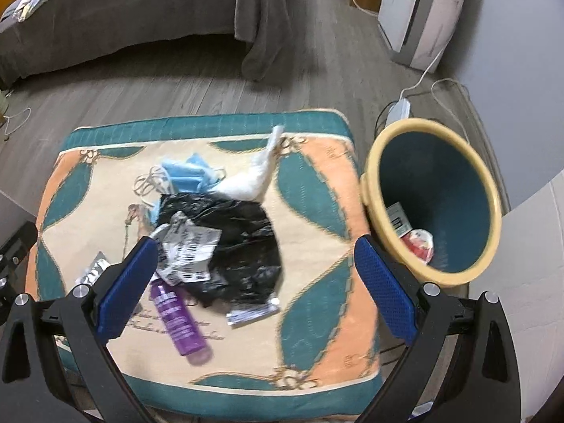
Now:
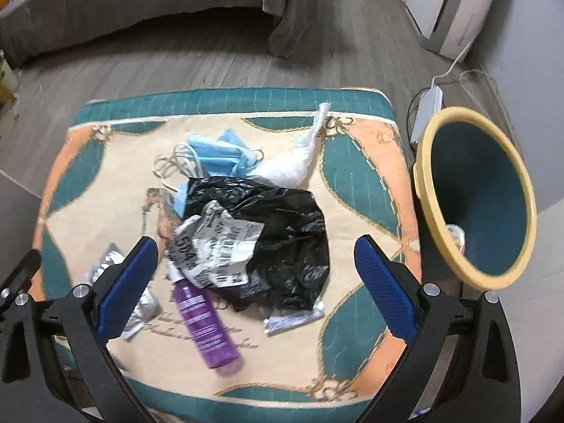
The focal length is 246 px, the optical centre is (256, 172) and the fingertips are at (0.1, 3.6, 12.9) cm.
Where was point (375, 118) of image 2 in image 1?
[327, 136]
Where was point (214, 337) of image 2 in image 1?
[184, 327]
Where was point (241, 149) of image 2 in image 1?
[204, 169]
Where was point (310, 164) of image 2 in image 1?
[265, 179]
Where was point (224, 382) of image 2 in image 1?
[196, 371]
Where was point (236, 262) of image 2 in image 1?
[198, 262]
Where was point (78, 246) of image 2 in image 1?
[69, 256]
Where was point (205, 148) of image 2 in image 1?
[175, 169]
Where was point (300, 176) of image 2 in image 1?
[254, 190]
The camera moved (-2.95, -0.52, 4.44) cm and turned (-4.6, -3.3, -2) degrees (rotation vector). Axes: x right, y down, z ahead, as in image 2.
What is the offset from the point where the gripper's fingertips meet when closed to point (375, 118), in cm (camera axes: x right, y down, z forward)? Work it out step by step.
Match in image 1: (327, 136)
Lens distortion: too large to triangulate
Depth ≈ 28.3 cm
Right of the camera ≈ 15.3 cm
Down from the camera ≈ -6.9 cm
From the fingertips = (right, down, depth) − fingertips = (15.3, -6.9, 28.3) − (0.1, 3.6, 12.9) = (15.2, -10.5, 15.4) cm
Between the fingers? no
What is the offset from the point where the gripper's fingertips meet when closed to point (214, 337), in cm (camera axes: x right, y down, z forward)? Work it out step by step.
Match in image 1: (184, 327)
Lens distortion: noticeable, but triangulation still works here
Without the rotation = (184, 327) rotated by (4.6, 3.3, 2) degrees = (197, 296)
Shift in y = 296 − 337 = -41 px
Pixels from centre = 296 − 172 = 124 px
Depth = (focal length × move down − pixels from centre × move ahead) / shift = (246 × (-0.52) − 124 × 4.44) / (-41) = (-127.92 − 550.56) / (-41) = -678.48 / (-41) = 16.5 cm
Right of the camera ≈ -3.4 cm
Down from the camera ≈ 13.4 cm
From the fingertips = (right, down, depth) − fingertips = (-3.4, 13.4, 16.5) − (0.1, 3.6, 12.9) = (-3.5, 9.8, 3.6) cm
Between the fingers? no
